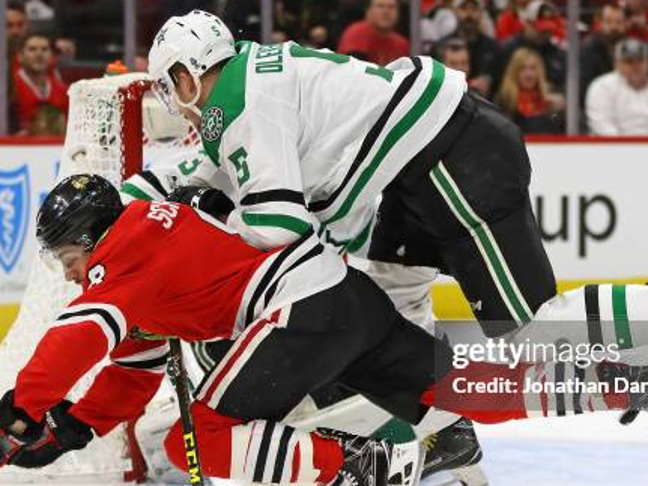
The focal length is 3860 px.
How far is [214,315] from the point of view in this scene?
25.3 ft

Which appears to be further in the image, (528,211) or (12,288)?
(12,288)

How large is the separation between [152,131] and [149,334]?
197 centimetres

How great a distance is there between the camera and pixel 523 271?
8427 mm

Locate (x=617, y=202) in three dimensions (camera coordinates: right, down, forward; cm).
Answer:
(125, -17, 1644)

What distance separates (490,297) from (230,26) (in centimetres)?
796

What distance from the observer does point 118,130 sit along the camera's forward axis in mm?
9551

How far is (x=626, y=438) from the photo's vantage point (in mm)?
10688

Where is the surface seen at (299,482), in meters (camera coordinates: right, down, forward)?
(-0.05, 0.47, 7.56)

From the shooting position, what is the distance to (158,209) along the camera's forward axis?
7.63 m

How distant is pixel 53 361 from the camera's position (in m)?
7.15

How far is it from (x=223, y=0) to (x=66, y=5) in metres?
0.68

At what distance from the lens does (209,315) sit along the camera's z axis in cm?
769

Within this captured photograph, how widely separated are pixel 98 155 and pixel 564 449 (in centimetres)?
165

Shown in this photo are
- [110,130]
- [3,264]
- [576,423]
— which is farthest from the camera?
[3,264]

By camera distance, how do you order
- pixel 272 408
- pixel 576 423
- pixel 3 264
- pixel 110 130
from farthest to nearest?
1. pixel 3 264
2. pixel 576 423
3. pixel 110 130
4. pixel 272 408

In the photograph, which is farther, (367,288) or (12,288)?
(12,288)

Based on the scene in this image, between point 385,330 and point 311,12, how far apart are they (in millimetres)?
8663

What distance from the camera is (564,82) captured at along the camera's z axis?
16776 millimetres

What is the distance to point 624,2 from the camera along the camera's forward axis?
681 inches

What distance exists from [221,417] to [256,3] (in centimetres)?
875

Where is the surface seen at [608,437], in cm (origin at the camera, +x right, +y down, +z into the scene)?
(79, 54, 1077)

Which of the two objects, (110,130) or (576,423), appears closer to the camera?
(110,130)
